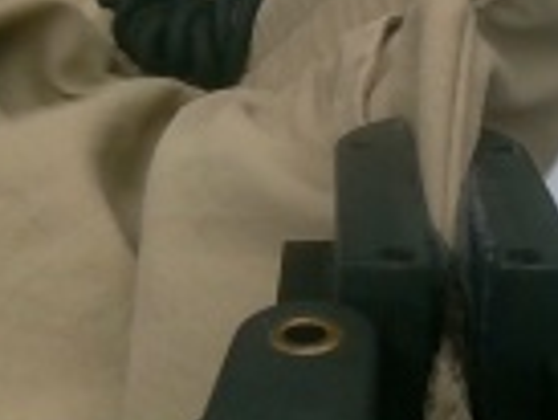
The camera is separated from the surface at (429, 30) by 11.1 cm.
Seen from the camera, the surface at (315, 161) lies at a depth of 13.5 cm.
Looking through the camera, the surface at (327, 103) is about 13.9 cm away.
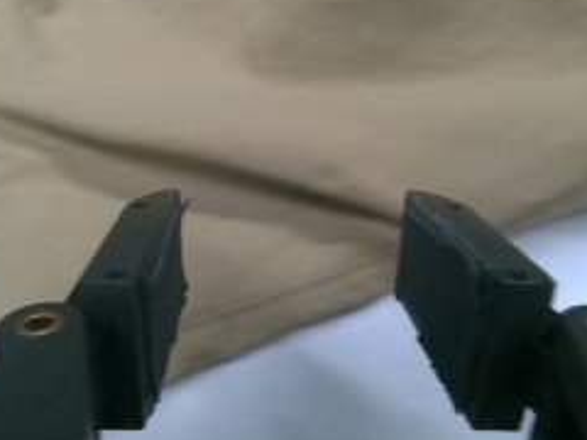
The camera is separated from the surface at (458, 336) by 7.9 cm.
Seen from the camera, the surface at (96, 328) lies at a depth of 6.9 cm.
Looking through the camera, the surface at (211, 209) is about 15.0 cm away.
